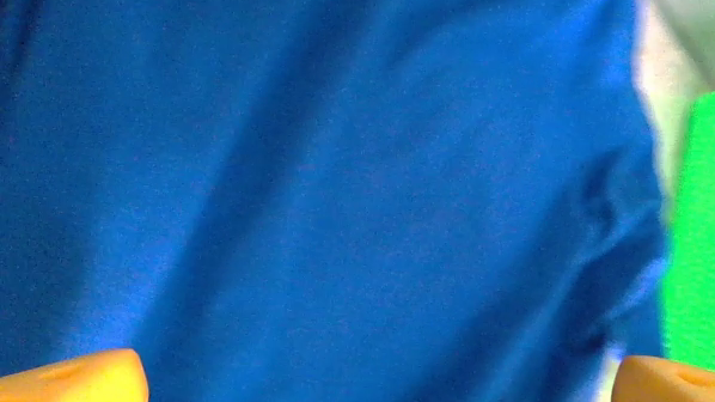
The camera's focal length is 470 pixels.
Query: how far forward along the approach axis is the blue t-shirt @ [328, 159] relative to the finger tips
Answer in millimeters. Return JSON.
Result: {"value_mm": 94}
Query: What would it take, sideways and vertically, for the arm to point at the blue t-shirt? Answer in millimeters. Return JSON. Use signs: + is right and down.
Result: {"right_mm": -19, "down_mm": -11}
